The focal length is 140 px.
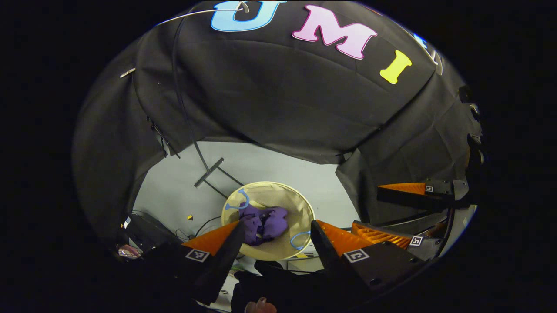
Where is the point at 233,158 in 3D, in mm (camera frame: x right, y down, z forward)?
(-370, -10, 1112)

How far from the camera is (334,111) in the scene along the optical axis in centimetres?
68.7

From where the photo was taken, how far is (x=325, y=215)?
0.902 m

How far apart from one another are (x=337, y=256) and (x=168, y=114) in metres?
1.072

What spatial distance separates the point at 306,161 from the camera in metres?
1.118

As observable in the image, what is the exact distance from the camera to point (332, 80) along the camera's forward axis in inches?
20.28

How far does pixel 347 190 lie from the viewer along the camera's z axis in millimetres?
981

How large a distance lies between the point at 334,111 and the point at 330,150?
0.417m

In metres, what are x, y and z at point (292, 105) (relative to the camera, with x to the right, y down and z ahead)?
(0.078, -0.323, 0.671)

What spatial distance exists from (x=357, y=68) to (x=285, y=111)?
474 millimetres

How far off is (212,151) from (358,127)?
116.9 centimetres

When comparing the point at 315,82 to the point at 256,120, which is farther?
the point at 256,120

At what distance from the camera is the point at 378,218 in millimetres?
669

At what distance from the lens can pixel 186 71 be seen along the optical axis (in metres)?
0.437

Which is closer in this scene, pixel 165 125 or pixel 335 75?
pixel 335 75

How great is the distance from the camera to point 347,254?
0.204ft

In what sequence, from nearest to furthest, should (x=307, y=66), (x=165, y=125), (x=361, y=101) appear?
(x=307, y=66) < (x=361, y=101) < (x=165, y=125)

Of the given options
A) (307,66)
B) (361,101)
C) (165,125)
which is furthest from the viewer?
(165,125)

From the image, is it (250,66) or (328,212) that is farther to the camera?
(328,212)

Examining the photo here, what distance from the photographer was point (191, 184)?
984 mm

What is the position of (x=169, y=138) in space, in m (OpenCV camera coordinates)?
(-0.909, -0.202, 0.899)

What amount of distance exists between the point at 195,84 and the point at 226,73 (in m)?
0.192

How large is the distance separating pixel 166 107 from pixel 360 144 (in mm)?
1409
